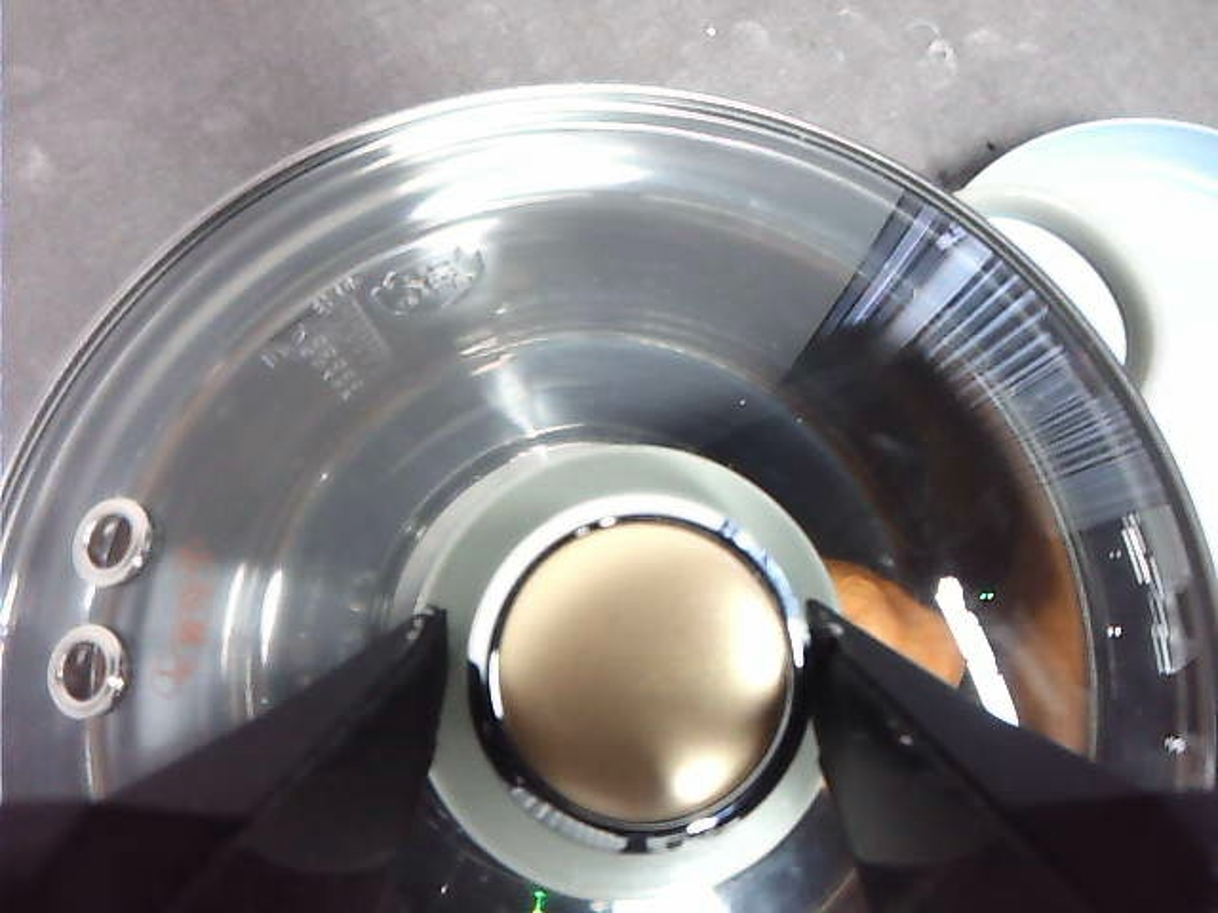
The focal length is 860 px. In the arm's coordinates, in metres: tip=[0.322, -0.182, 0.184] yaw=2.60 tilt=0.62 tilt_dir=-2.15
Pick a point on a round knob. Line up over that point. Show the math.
Round knob: pixel (644, 670)
Spot straight below the gripper: (622, 632)
Error right in the picture ≈ 0.003 m
Error up in the picture ≈ -0.007 m
Picture right, in the arm's axes = (cos(yaw), sin(yaw)) = (cos(2.60), sin(2.60)) = (-0.857, 0.516)
Picture up, in the arm's axes = (-sin(yaw), cos(yaw)) = (-0.516, -0.857)
Move = error right * picture right + error up * picture up = 0.003 * (-0.857, 0.516) + (-0.007) * (-0.516, -0.857) = (0.001, 0.008) m
New position = tip + move = (0.322, -0.182) + (0.001, 0.008) = (0.323, -0.174) m
Length of the move = sqrt(0.001^2 + 0.008^2) = 0.008 m
Lined up before the move (within 0.02 m)? 0.008 < 0.02, so yes
